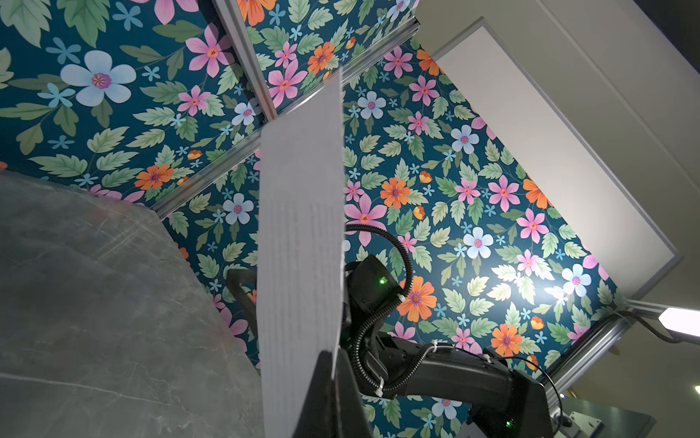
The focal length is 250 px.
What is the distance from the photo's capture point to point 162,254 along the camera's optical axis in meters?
0.544

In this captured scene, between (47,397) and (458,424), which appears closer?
(47,397)

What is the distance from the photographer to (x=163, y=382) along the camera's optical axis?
1.171 ft

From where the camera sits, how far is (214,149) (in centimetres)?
64.8

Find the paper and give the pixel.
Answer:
(300, 228)

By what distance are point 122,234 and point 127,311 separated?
0.170m

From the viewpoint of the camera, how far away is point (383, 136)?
801 millimetres

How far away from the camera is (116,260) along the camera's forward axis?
41.5 cm

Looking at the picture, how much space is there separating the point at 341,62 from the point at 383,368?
2.512 feet

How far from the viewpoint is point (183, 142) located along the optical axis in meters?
0.550

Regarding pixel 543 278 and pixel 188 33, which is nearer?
pixel 188 33

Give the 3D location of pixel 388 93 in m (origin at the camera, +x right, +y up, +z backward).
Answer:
(0.123, 0.387, -0.831)

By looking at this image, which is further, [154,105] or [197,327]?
[197,327]

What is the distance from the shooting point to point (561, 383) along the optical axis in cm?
73.1

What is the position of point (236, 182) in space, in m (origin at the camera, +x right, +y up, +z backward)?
(-0.331, 0.099, -0.701)

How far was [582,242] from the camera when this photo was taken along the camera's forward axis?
0.824 metres

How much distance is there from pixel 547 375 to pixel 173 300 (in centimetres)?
100.4

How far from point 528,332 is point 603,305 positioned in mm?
260
